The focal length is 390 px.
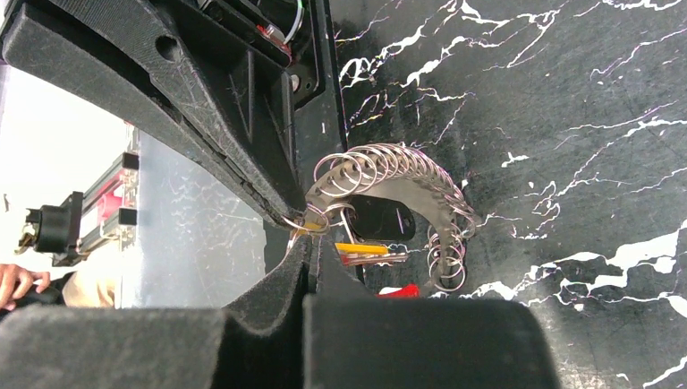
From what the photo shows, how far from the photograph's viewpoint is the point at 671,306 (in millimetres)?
183

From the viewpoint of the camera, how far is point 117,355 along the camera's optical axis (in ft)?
0.100

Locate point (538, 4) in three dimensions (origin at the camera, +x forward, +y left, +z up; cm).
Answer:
(24.8, -12.4, 12.0)

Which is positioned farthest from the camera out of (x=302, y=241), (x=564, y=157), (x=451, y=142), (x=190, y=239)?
(x=190, y=239)

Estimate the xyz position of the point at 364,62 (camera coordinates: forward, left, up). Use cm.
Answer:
(34.6, -1.8, 11.7)

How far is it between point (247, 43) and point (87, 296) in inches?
33.87

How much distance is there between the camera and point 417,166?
18.5cm

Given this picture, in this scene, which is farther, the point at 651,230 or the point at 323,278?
the point at 651,230

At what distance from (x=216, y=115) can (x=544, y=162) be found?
0.615 feet

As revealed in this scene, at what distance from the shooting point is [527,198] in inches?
9.24

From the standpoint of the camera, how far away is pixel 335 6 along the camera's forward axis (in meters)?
0.386

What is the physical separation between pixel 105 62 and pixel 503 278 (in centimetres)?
23.1

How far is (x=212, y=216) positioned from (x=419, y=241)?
0.308m

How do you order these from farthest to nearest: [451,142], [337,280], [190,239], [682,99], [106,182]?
[106,182]
[190,239]
[451,142]
[682,99]
[337,280]

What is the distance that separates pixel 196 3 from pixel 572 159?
0.686 ft

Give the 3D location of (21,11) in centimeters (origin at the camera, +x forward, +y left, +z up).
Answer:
(12.5, 10.6, 6.0)

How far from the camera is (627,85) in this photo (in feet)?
0.685

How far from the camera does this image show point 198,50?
0.161 meters

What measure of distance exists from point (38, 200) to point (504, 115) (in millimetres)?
1002

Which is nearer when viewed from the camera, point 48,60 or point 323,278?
point 323,278

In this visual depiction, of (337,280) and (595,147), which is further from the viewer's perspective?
(595,147)

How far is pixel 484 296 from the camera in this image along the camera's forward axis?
0.798 ft

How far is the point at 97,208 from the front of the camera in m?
0.797
